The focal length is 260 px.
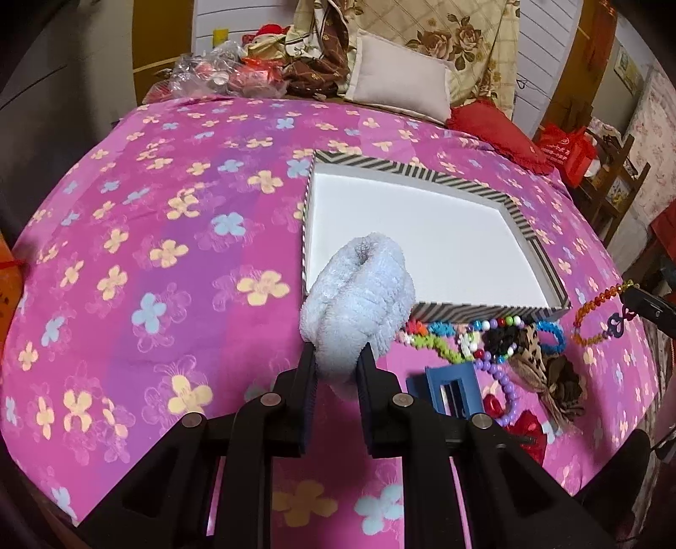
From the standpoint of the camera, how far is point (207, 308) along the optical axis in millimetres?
201

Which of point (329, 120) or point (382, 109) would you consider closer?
point (329, 120)

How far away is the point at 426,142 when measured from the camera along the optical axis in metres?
0.46

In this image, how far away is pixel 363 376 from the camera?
9.4 cm

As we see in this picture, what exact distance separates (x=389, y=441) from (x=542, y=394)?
0.790 ft

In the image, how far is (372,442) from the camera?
67mm

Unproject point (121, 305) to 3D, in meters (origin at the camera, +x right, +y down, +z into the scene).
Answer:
(-0.205, 0.021, 0.181)

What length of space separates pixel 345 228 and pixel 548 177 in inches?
33.64

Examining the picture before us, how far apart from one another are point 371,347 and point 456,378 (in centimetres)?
10.9

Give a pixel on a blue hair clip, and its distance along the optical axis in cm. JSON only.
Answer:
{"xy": [454, 388], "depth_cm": 17.6}

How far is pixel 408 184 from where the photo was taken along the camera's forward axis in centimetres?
35.1

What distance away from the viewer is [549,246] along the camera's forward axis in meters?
0.37

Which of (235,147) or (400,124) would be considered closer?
(235,147)

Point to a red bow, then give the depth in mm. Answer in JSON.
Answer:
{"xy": [524, 430], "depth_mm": 163}

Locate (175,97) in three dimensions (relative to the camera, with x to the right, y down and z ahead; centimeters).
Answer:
(-47.3, -54.1, 49.3)

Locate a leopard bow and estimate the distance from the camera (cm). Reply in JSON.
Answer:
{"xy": [549, 380], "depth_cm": 18.2}

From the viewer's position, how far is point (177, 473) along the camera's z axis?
4.3 centimetres

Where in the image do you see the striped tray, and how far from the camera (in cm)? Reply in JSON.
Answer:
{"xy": [464, 310], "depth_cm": 20.4}

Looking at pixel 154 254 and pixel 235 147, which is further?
pixel 235 147

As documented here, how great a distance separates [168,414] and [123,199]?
12.00 inches

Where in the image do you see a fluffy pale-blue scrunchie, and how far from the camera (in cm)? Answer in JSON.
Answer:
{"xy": [359, 295], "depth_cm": 11.6}

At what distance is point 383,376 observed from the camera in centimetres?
9.3

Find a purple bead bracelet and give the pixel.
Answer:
(502, 384)
